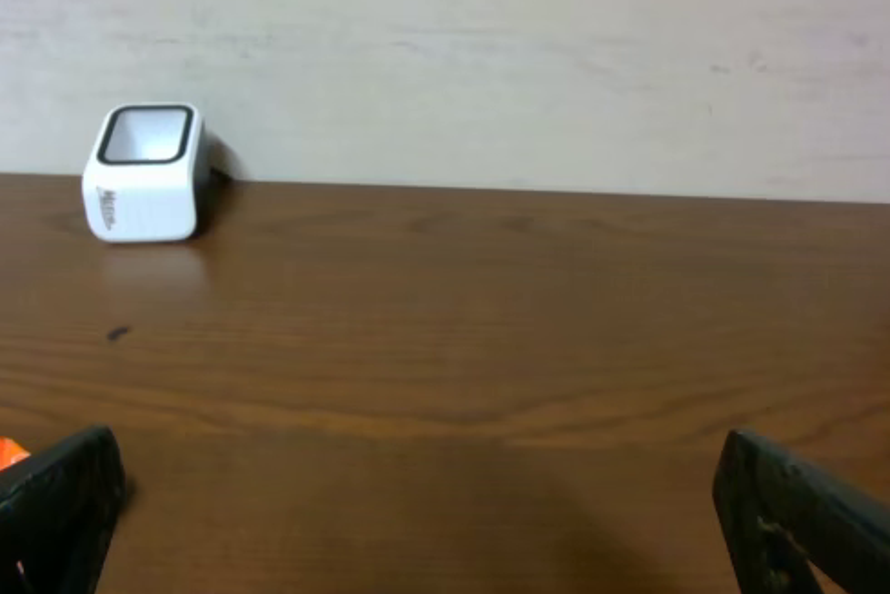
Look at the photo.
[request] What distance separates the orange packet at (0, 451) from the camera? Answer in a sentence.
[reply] Judging by eye, the orange packet at (0, 451) is 26.8 cm from the camera.
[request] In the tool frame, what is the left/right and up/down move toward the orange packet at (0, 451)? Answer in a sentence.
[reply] The in-plane displacement from the gripper axis to the orange packet at (0, 451) amounts to 19.0 cm left and 11.8 cm down.
